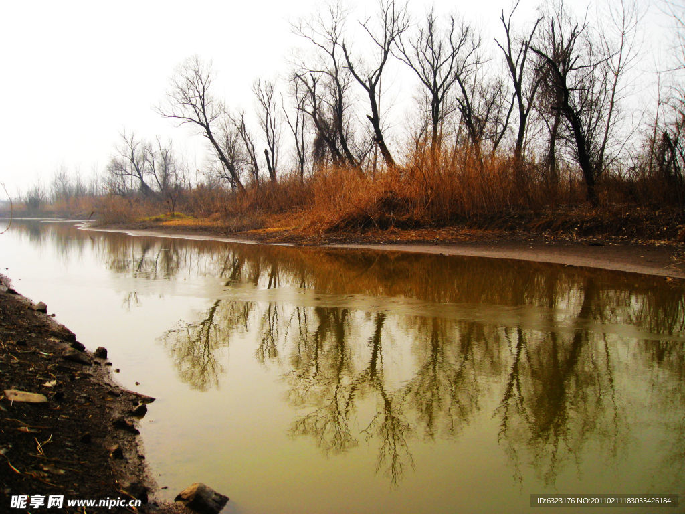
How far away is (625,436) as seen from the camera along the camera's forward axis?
3.19 meters

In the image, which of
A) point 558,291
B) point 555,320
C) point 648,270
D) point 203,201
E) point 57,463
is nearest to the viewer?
point 57,463

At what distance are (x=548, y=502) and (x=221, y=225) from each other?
87.1 feet

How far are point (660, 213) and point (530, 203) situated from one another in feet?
14.0

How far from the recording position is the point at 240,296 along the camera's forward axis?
27.2ft

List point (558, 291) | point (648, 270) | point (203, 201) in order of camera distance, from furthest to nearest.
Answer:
point (203, 201) → point (648, 270) → point (558, 291)

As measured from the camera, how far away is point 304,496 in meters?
2.61

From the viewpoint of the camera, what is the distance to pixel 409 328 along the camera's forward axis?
19.5 ft

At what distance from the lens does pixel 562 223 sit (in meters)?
15.2

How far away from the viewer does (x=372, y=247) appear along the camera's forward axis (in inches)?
635

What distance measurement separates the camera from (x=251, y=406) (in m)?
3.77

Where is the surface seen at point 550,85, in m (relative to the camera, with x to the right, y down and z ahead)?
(10.56, -8.70, 22.39)

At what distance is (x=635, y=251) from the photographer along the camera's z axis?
11945 mm

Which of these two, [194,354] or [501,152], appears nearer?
[194,354]

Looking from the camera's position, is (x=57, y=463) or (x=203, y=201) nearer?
(x=57, y=463)

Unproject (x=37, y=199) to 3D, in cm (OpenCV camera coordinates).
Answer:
(-4780, -895, 6912)

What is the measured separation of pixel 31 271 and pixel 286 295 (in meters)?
7.77

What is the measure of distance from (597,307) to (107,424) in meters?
6.63

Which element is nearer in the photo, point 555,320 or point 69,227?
point 555,320

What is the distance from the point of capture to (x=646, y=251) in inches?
461

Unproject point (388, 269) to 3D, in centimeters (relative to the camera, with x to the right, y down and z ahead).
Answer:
(115, 31, 1111)

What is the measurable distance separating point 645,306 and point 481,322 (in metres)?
2.84

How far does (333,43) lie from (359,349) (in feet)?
84.2
